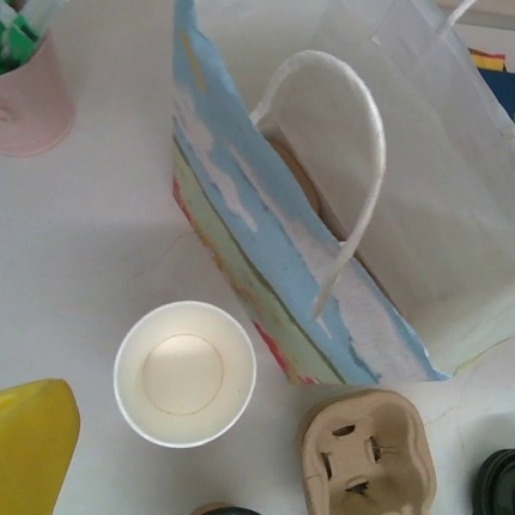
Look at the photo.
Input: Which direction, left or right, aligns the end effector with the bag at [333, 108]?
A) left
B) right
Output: B
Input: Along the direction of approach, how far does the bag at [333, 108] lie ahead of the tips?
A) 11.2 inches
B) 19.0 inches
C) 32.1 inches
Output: A
